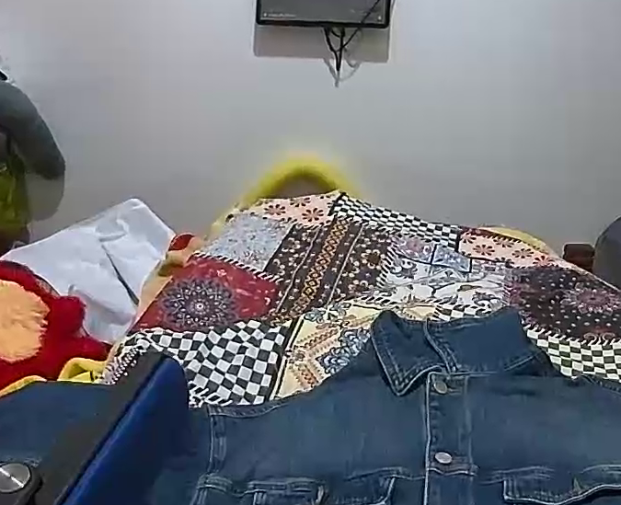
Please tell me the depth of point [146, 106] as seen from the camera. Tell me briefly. From where the picture was taken, point [146, 106] is about 1789 millimeters away.
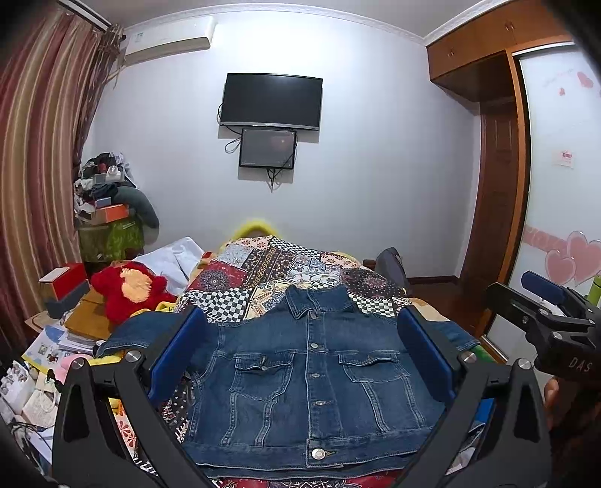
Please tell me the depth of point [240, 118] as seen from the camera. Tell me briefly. From where the picture was taken, point [240, 118] is about 1492 millimeters away.
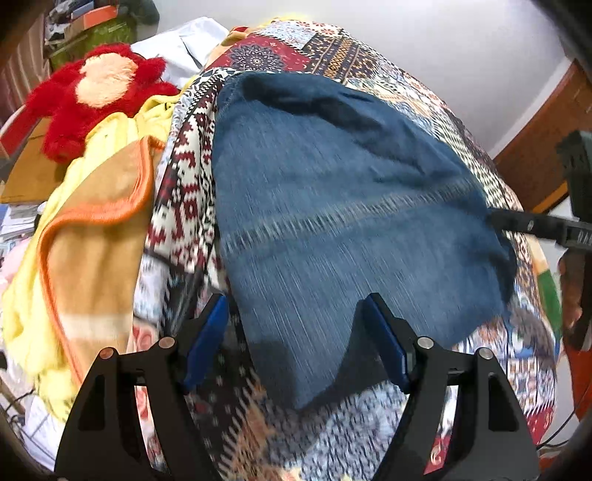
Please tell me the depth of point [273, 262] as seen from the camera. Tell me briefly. From where the picture was taken, point [273, 262] is about 128 millimeters away.
